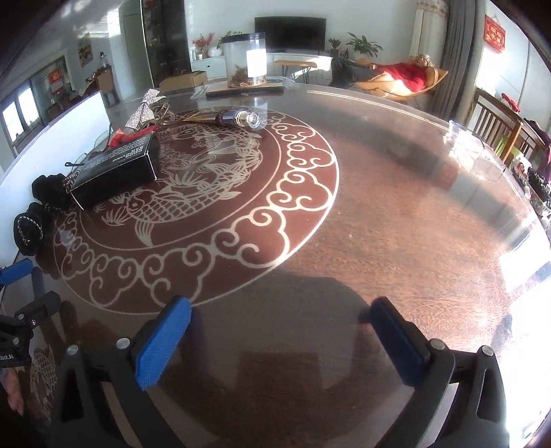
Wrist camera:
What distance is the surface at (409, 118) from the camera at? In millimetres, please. approximately 306 mm
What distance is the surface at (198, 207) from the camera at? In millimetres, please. approximately 159 mm
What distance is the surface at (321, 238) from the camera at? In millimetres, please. approximately 142 mm
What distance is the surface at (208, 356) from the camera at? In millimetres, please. approximately 97 mm
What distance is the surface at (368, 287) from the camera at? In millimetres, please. approximately 120 mm
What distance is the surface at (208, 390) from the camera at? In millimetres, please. approximately 85 mm
